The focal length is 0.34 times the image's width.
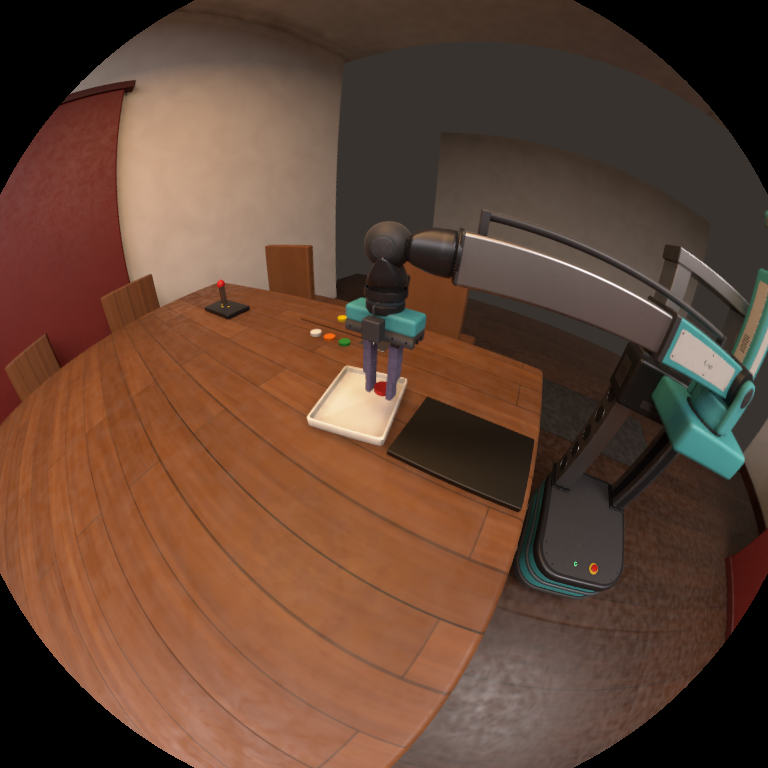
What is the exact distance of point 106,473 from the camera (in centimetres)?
30.9

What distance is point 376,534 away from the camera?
1.098 ft

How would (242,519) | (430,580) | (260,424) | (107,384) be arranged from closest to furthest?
1. (430,580)
2. (242,519)
3. (260,424)
4. (107,384)

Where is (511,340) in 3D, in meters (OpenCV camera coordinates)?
(1.398, -0.477, 2.567)

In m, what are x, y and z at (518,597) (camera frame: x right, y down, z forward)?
(0.567, 0.899, 0.716)

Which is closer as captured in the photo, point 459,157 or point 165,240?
point 165,240

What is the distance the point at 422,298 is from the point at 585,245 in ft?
2.649

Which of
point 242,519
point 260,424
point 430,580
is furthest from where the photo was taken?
point 260,424

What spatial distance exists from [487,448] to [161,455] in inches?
26.44

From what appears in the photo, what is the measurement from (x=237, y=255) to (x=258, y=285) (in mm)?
396

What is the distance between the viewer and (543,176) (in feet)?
10.957

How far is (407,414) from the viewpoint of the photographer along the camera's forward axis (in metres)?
0.542

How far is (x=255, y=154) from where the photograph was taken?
141.4 centimetres

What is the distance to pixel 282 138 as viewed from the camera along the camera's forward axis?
1506mm

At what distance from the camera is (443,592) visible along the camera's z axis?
263 millimetres

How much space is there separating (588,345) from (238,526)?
398.0 cm

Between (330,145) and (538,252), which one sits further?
(330,145)

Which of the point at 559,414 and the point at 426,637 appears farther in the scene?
the point at 559,414

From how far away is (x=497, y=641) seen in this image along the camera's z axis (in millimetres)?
571

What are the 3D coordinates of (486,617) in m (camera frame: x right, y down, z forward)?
(0.138, 0.315, 0.227)

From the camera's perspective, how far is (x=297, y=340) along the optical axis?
2.548 ft

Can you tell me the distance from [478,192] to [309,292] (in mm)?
5312

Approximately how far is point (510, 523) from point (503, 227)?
5.983 meters
